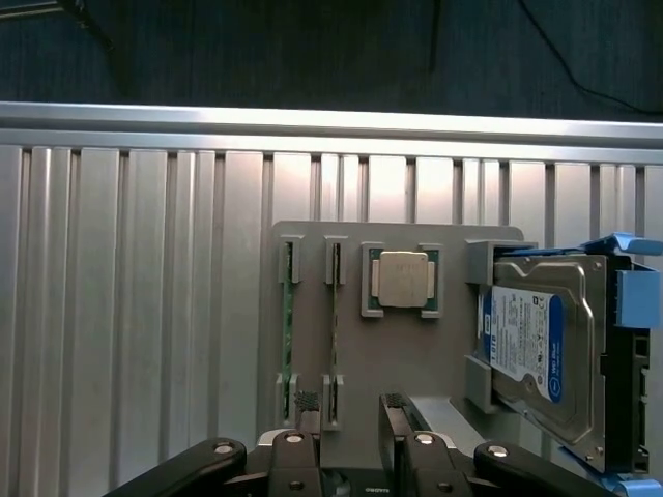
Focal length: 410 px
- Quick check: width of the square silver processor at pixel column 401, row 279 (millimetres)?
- 43 millimeters
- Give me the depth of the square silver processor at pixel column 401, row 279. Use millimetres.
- 318 millimeters
